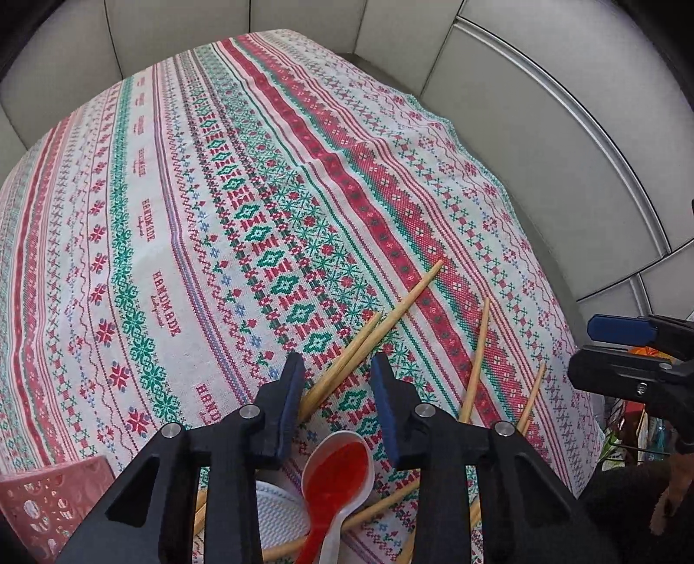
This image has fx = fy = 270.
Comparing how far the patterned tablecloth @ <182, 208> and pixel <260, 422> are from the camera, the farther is the patterned tablecloth @ <182, 208>.
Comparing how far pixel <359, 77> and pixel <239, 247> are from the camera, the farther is pixel <359, 77>.
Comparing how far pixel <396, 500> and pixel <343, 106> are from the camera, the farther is pixel <343, 106>.
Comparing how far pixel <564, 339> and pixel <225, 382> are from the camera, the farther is pixel <564, 339>.
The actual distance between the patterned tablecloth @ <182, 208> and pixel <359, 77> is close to 9.8 inches.
